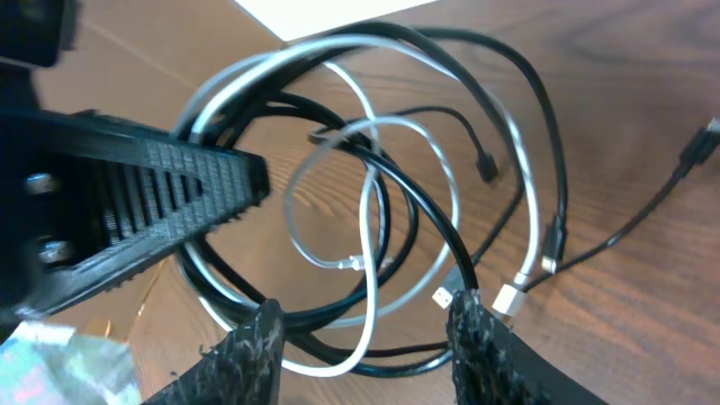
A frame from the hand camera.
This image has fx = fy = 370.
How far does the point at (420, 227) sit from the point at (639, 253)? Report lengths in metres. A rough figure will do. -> around 0.19 metres
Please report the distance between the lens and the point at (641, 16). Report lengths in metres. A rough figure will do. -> around 0.31 metres
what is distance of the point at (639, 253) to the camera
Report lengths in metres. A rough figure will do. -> around 0.24 metres
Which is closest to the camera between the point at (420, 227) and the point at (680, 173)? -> the point at (680, 173)
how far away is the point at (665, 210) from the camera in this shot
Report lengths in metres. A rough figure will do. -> around 0.24 metres
